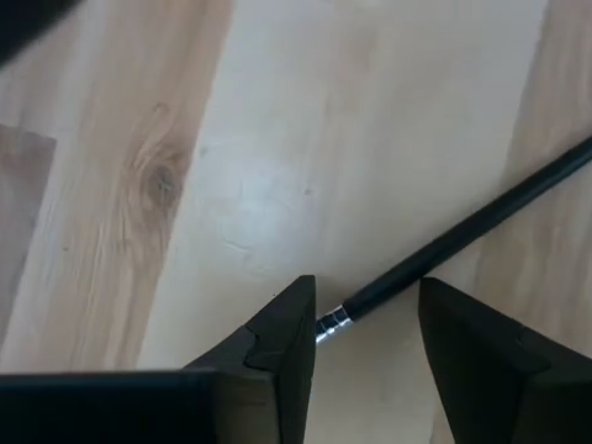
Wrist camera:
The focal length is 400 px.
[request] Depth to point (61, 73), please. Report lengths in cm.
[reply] Point (61, 73) sits about 12.8 centimeters away.
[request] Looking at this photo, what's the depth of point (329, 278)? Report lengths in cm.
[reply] 10.9 centimeters.
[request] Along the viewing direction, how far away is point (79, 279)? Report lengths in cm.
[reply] Somewhere near 12.5 centimeters.
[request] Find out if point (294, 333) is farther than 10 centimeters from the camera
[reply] no
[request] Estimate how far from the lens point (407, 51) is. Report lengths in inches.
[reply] Around 4.2 inches.
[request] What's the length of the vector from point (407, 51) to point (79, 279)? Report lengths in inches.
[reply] roughly 4.5 inches
